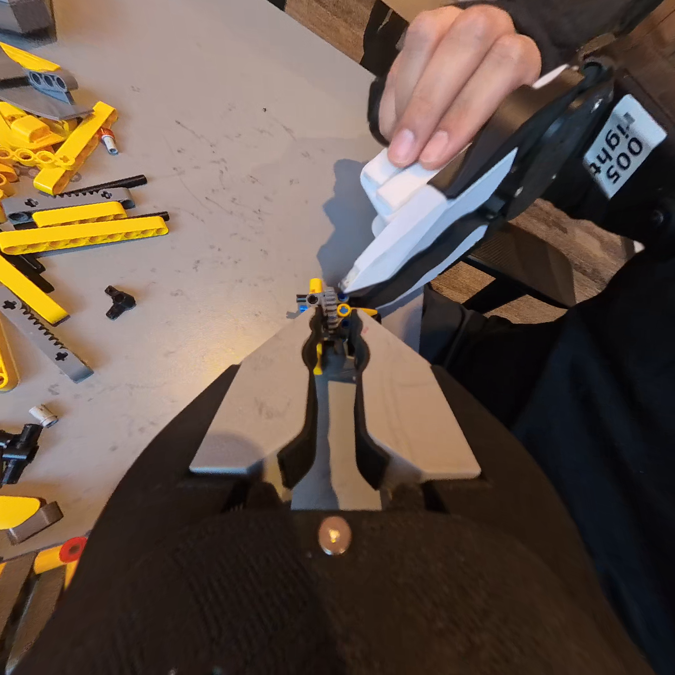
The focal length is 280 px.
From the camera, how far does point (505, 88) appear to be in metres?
0.125

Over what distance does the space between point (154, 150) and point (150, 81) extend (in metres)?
0.058

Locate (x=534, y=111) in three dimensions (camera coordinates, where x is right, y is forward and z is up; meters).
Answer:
(0.079, 0.114, 0.091)

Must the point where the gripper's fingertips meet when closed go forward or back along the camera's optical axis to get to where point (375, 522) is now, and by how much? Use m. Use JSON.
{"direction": "back", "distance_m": 0.101}

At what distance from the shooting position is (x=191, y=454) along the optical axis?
6.7 centimetres

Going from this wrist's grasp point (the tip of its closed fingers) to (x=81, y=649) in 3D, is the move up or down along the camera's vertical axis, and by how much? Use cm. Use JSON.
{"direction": "down", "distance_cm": 5.7}

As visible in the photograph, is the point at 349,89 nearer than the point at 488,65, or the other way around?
the point at 488,65

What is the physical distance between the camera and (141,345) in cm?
15.5

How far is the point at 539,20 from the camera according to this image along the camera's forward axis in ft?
1.700

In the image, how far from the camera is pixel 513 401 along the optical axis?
0.260 meters

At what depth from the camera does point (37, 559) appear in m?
0.103

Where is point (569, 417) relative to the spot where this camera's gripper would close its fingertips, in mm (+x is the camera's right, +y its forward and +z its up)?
(185, 72, -78)

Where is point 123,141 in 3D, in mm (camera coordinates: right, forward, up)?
(-135, 179, 124)

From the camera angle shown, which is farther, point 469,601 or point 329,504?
point 329,504

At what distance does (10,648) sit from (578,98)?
11.49 inches

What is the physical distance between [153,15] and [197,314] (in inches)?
9.32

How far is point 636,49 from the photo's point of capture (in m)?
0.135

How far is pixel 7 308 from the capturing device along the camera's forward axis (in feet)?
0.431

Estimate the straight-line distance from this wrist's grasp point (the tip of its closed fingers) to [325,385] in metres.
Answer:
0.062

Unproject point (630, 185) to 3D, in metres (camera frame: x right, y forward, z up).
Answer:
(0.151, 0.146, 0.078)

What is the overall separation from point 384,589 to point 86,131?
251 mm

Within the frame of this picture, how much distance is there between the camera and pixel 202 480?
62 millimetres

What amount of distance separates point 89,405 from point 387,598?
0.162 m

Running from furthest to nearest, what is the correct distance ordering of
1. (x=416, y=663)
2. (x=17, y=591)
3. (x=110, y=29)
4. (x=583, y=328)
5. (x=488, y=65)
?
1. (x=583, y=328)
2. (x=110, y=29)
3. (x=488, y=65)
4. (x=17, y=591)
5. (x=416, y=663)

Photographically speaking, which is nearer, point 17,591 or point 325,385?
point 17,591

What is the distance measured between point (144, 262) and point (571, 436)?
322 millimetres

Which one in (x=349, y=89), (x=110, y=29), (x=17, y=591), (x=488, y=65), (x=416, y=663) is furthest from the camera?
(x=349, y=89)
